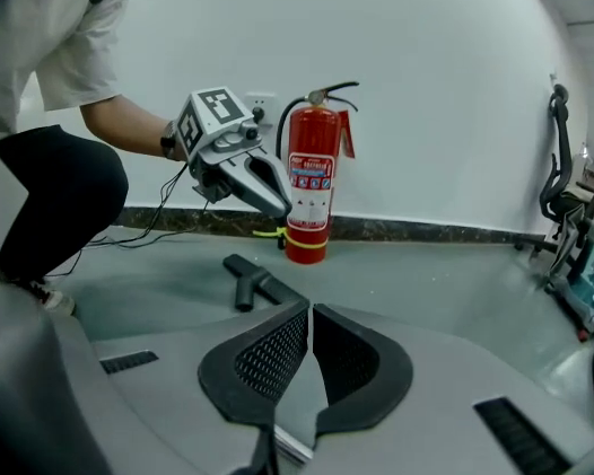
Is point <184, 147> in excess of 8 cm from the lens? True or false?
true
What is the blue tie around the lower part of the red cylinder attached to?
The tie around the red cylinder is yellow, not blue; what it's attached to isn't clear.
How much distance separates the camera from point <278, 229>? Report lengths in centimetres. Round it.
51 cm
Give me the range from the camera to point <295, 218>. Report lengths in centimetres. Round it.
44 cm
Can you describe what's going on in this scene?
A person in a light short-sleeved top and dark bottoms is crouching near a pale wall, holding a gripper device with black-and-white square markers on it. Various objects are on or near the grey-green floor, including a safety device against the wall, a dark branching object and some cables. Another gripper's dark jaws are in the foreground, and part of a chair shows at the right.
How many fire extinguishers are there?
One
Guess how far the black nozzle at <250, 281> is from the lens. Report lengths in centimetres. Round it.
38 cm
